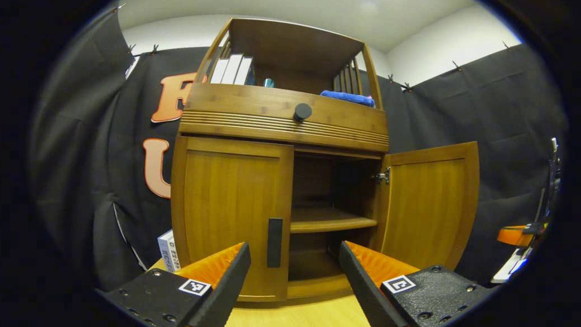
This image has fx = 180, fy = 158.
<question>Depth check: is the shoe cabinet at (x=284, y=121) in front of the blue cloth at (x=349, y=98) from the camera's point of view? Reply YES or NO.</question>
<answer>YES</answer>
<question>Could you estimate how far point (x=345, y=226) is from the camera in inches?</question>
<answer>I'd say 17.2 in.</answer>
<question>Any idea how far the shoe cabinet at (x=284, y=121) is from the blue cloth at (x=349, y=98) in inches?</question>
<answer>Around 9.2 in.</answer>
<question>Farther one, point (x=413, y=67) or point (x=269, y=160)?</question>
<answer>Point (x=413, y=67) is deeper.</answer>
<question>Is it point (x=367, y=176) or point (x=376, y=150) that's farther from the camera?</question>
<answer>I think point (x=367, y=176).</answer>
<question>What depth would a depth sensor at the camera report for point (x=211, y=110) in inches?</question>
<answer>Point (x=211, y=110) sits about 14.9 in away.</answer>
